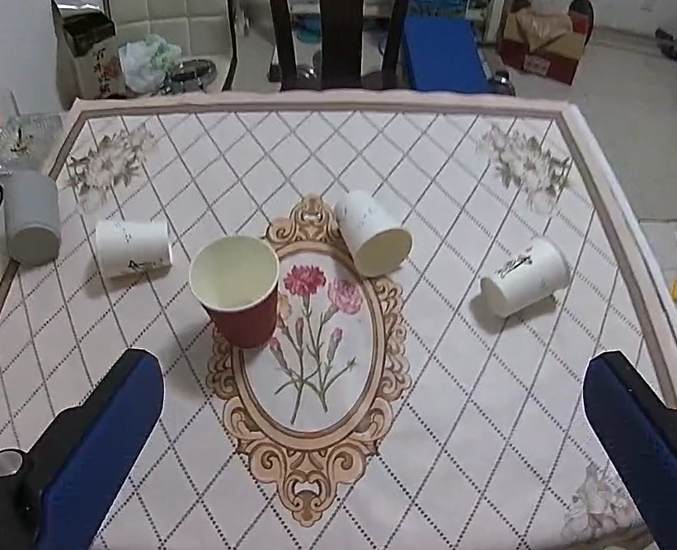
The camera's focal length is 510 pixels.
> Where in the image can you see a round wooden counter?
no round wooden counter visible
> Depth estimate for the upright red cup, please. I need it in millimetres. Roughly is fine. Say it as you would aloud.
five hundred five millimetres
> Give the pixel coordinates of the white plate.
not in view
